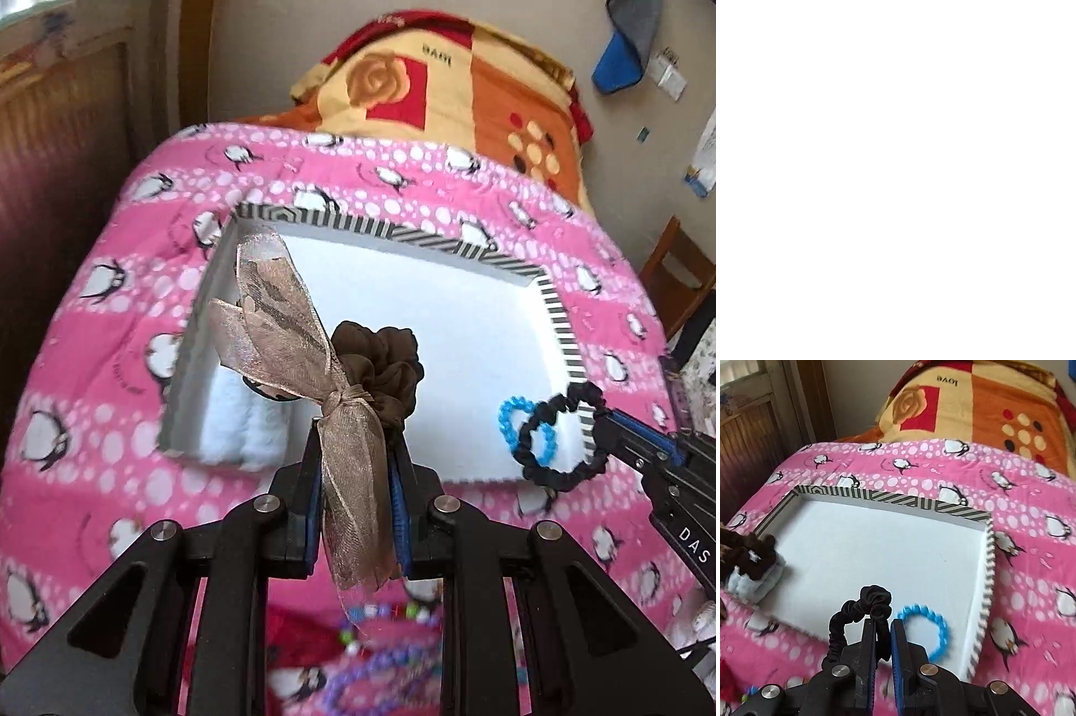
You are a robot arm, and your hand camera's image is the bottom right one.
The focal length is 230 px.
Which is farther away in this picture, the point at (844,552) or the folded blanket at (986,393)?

folded blanket at (986,393)

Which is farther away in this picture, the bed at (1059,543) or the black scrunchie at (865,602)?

bed

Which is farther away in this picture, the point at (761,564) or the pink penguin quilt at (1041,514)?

pink penguin quilt at (1041,514)

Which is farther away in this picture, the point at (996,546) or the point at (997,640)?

point at (996,546)

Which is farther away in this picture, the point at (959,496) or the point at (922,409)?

point at (922,409)

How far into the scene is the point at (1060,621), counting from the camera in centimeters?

21.6

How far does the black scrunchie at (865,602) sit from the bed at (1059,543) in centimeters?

32.4

